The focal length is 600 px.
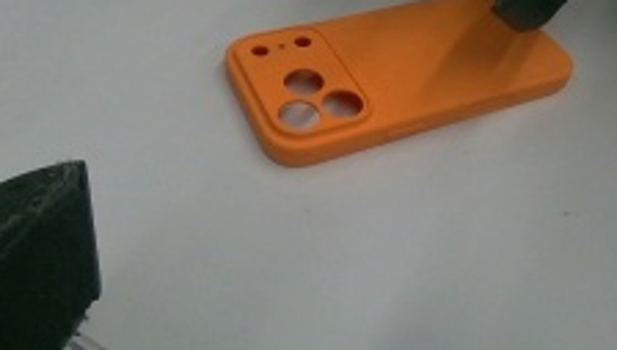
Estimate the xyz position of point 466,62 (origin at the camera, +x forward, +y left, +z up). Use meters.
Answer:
(0.268, -0.072, 0.052)

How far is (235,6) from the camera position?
0.308 m

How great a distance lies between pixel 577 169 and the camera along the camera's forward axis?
24.4 cm

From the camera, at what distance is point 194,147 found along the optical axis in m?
0.244

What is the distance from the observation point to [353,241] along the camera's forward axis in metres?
0.217

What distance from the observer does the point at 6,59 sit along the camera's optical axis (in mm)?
274

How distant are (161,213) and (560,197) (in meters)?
0.155

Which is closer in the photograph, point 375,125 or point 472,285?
point 472,285

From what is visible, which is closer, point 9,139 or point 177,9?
point 9,139

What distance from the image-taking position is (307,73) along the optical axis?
0.257 m

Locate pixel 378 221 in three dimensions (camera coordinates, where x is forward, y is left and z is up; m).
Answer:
(0.223, -0.026, -0.017)

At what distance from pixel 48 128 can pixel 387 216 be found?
0.466 feet

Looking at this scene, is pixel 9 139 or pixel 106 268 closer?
pixel 106 268

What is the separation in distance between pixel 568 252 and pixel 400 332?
0.073 metres

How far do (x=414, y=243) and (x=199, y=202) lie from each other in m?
0.081

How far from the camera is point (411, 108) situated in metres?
0.246

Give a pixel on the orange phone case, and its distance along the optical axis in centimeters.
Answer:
[398, 75], 25.9 centimeters

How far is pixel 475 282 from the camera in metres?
0.208
